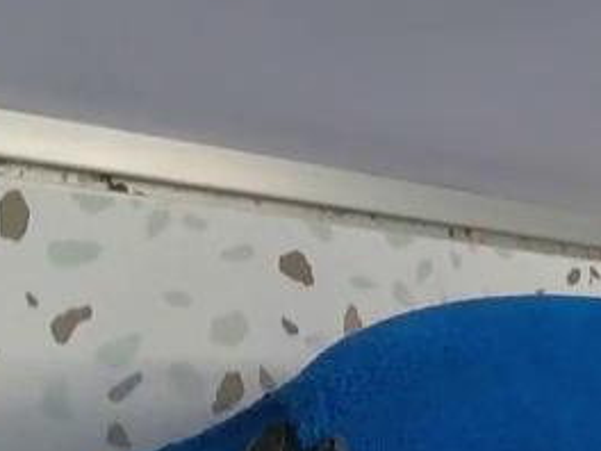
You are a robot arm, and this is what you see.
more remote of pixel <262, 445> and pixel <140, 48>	Pixel <140, 48>
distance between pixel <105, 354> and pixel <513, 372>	8 inches
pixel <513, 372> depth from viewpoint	7 inches
